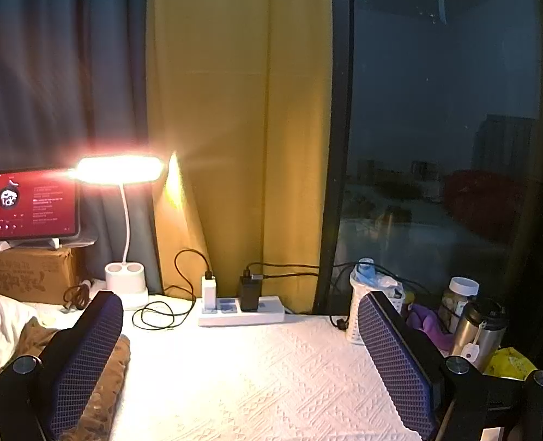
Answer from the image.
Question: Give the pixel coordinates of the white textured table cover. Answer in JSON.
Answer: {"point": [271, 403]}

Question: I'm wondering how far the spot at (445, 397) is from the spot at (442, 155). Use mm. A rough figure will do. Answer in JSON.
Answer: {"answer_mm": 692}

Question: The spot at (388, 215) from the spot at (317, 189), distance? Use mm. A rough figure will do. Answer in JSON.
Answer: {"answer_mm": 207}

